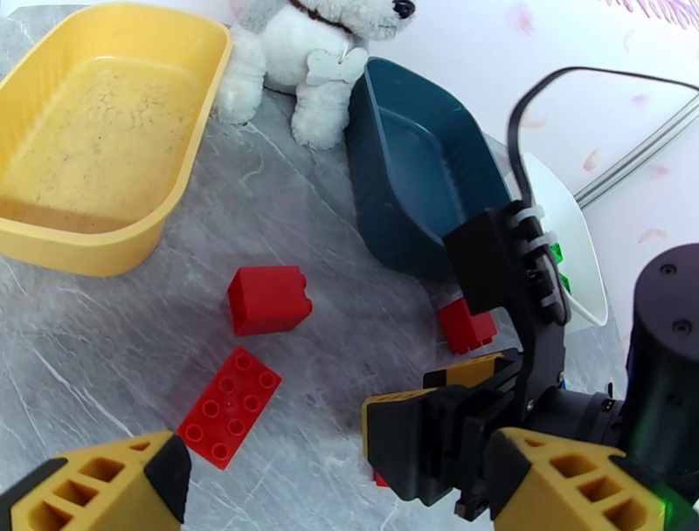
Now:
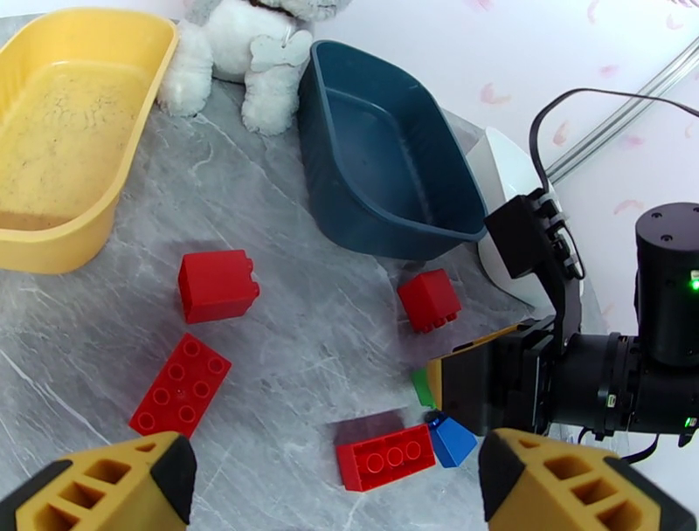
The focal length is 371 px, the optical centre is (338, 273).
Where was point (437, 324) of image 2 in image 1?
[472, 346]
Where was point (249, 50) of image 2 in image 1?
[305, 63]
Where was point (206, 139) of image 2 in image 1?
[256, 149]
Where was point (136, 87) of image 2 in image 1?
[184, 90]
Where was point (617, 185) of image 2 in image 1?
[642, 214]
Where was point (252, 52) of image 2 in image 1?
[308, 66]
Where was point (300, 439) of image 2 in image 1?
[340, 454]
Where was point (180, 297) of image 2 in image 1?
[229, 308]
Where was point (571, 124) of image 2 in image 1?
[602, 151]
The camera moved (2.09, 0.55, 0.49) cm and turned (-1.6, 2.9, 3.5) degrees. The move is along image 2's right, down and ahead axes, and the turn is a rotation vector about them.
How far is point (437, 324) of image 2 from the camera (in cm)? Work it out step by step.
Match in image 1: (472, 346)
Lens distortion: too large to triangulate
Estimated depth ≈ 28.4 cm
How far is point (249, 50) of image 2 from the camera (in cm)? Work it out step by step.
Match in image 1: (305, 63)
Lens distortion: too large to triangulate
Estimated depth ≈ 24.1 cm
